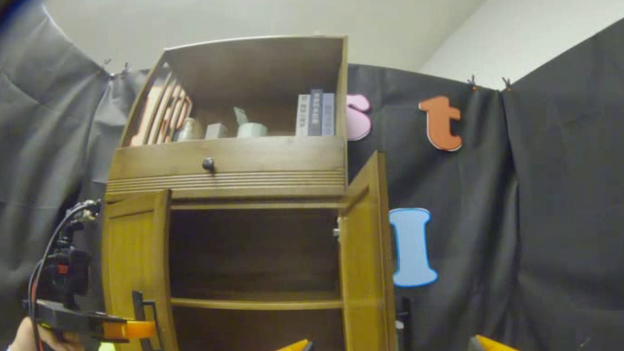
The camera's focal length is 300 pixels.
**Distance of the point at x=227, y=69 from the lens (inches)? Don't use digits.**
thirty-two inches

**Tell me the distance between the camera and the point at x=618, y=121. In inches, please. Don't use digits.**
twenty inches

**Depth of the point at x=305, y=304 from the viewer (inches)? Don't use digits.**
nineteen inches

**Find the distance between the point at x=432, y=37 and the camera. In inches, please. Don't use digits.**
seventy-eight inches

**Of the point at x=373, y=322 and the point at x=609, y=221, is the latter farther from the camera? (yes/no)**
yes

**Let me know the depth of the point at x=461, y=189. In inches, please. Don't use digits.**
thirty-seven inches

**I'm wondering how far the point at x=618, y=121 is from the point at x=432, y=37. In inches, please. Don't use digits.**
seventy-two inches

**dist the point at x=227, y=69 to the point at x=305, y=304 (inches)? Don't use digits.**
twenty-nine inches

